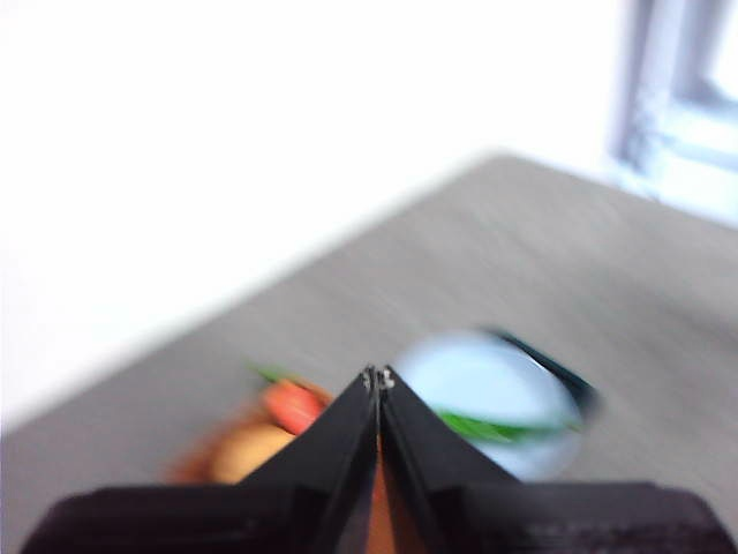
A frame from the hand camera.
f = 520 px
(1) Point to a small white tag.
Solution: I can't tell, because I don't see any small white tag.
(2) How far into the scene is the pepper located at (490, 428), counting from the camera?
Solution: Roughly 60.6 centimetres from the viewpoint.
